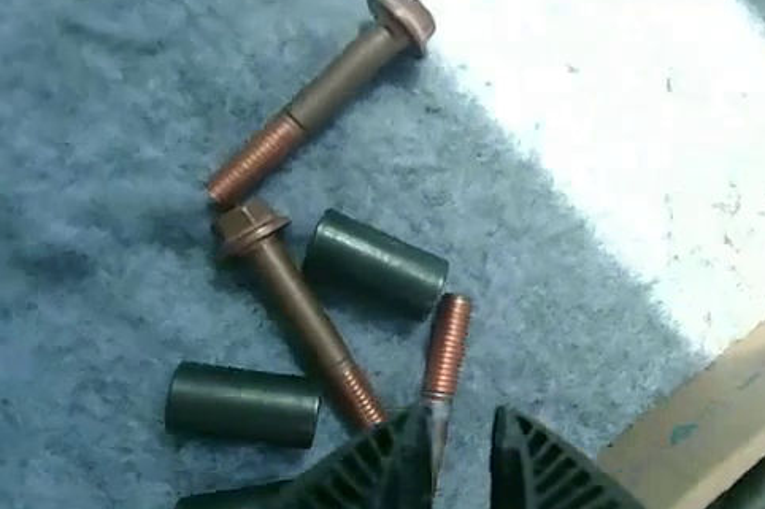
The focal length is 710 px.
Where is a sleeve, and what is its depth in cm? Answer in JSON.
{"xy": [375, 262], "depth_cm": 17.9}
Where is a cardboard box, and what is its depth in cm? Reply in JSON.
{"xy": [756, 373], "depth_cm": 18.9}
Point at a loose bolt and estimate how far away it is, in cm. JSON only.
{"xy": [442, 340], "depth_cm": 19.1}
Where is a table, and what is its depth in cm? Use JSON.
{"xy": [57, 151], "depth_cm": 17.7}
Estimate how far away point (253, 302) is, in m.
0.185
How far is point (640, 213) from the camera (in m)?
0.212
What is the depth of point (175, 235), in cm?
18.2
